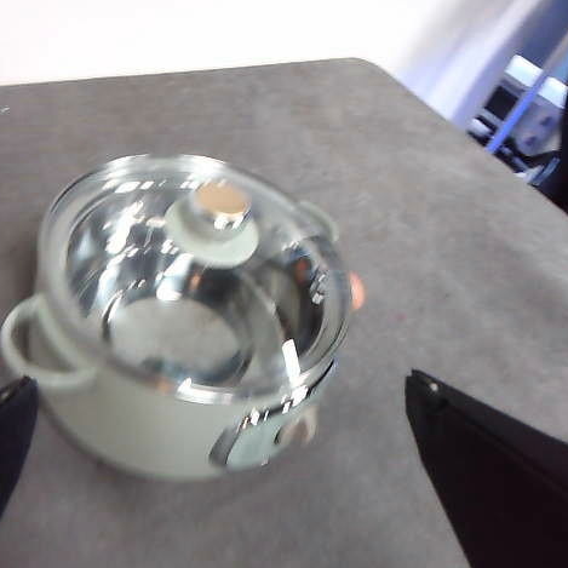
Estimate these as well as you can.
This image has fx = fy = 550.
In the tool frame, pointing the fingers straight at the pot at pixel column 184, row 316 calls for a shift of 36 millimetres to the left and 146 millimetres down.
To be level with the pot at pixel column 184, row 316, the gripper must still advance 367 millimetres.
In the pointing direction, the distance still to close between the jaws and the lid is 375 millimetres.
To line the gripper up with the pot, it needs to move 36 millimetres to the left.
